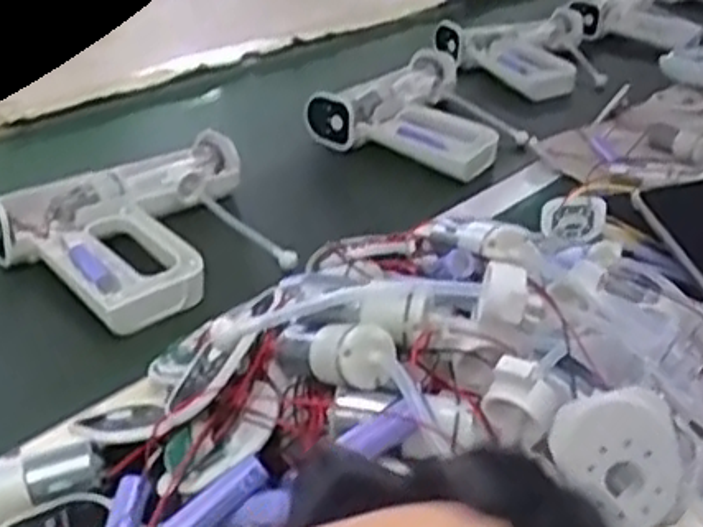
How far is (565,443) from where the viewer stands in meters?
0.378

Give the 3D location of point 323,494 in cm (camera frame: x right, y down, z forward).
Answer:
(-0.7, 5.4, 22.5)

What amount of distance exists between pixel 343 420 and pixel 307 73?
0.849m

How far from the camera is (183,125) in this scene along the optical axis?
1.126m

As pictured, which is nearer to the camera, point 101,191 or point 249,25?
point 101,191

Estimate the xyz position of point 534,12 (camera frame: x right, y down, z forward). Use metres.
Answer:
(0.282, -0.387, 1.465)

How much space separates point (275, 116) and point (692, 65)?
1.615 feet

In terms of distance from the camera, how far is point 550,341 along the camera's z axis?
410 mm

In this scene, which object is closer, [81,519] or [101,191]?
[81,519]

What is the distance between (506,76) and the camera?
3.731 ft

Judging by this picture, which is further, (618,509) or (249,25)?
(249,25)

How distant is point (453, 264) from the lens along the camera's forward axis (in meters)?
0.454

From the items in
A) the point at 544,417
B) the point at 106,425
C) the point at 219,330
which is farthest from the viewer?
the point at 106,425

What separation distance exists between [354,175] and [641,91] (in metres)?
0.415

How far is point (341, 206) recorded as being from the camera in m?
0.937

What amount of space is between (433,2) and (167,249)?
0.827 meters

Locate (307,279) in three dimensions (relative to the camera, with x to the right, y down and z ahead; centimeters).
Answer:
(-2.0, 0.7, 43.3)

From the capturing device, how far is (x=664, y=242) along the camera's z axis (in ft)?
2.250

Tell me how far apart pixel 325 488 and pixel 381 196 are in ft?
2.345

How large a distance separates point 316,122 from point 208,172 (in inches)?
6.53

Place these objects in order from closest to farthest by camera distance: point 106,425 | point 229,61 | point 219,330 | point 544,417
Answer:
point 544,417 → point 219,330 → point 106,425 → point 229,61

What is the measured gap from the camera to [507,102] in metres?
1.144

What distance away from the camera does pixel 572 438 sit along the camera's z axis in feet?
1.239
